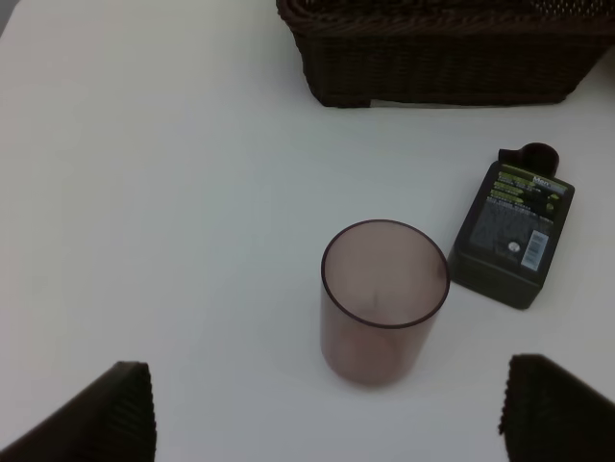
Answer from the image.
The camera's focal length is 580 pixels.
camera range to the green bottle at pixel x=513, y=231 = 39.7 centimeters
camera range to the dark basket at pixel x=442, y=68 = 46.6 centimeters
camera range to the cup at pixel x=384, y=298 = 36.4 centimeters
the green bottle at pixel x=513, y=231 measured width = 6.1 centimeters
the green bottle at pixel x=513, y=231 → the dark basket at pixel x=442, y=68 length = 15.1 centimeters
